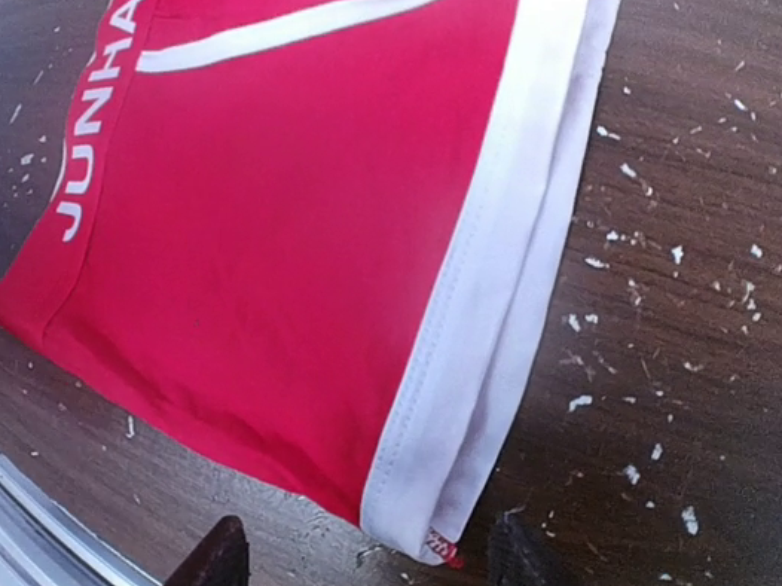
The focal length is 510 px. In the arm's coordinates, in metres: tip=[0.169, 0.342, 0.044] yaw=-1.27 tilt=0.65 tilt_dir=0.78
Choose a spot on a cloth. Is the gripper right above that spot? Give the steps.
Cloth: at (292, 252)
Going straight down, the gripper lands at: (390, 520)
Gap right in the picture ≈ -0.032 m
Gap up in the picture ≈ 0.068 m
Picture right, in the arm's axes = (cos(yaw), sin(yaw)) = (cos(-1.27), sin(-1.27)) = (0.296, -0.955)
Picture up, in the arm's axes = (-sin(yaw), cos(yaw)) = (0.955, 0.296)
Move = gap right · picture right + gap up · picture up = -0.032 · (0.296, -0.955) + 0.068 · (0.955, 0.296) = (0.055, 0.051) m
Goal = tip + move = (0.169, 0.342) + (0.055, 0.051) = (0.224, 0.393) m
Length of the move = √(0.055² + 0.051²) = 0.075 m
Lined up (within 0.02 m)? 0.075 ≥ 0.02, so no
